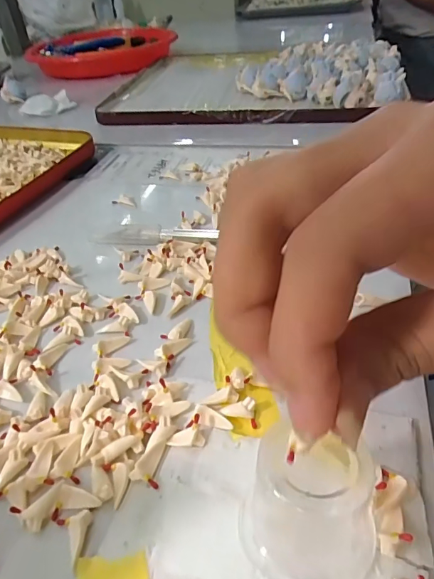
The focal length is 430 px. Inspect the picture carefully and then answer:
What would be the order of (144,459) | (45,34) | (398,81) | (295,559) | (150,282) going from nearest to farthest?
1. (295,559)
2. (144,459)
3. (150,282)
4. (398,81)
5. (45,34)

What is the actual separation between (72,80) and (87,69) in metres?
0.033

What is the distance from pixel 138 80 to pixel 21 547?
1.726ft

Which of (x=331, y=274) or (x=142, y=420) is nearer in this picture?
(x=331, y=274)

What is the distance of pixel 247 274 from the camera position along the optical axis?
10.2 cm

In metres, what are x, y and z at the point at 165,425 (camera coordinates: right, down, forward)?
(-0.018, 0.049, 0.154)

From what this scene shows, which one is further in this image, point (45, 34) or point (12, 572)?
point (45, 34)

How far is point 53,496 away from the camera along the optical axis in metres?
0.138

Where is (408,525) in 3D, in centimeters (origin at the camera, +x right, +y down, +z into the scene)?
(5.5, 6.8, 12.5)

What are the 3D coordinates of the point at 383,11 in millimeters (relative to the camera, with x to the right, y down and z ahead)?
(468, -783, 1219)

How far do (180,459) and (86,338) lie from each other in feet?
0.265

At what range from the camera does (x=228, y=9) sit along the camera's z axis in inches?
41.09

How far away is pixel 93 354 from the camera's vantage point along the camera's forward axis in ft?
0.616

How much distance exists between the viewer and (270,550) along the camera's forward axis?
0.119m

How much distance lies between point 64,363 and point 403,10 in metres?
1.303

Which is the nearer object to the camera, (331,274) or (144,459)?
(331,274)

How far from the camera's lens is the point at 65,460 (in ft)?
0.490

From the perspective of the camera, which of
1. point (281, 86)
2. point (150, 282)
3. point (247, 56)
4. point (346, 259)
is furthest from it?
point (247, 56)

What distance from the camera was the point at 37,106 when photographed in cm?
48.1

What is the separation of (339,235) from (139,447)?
0.106 meters

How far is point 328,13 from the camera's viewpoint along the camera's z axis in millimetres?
868

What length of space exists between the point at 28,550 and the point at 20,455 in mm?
32

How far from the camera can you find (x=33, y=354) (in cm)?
19.5
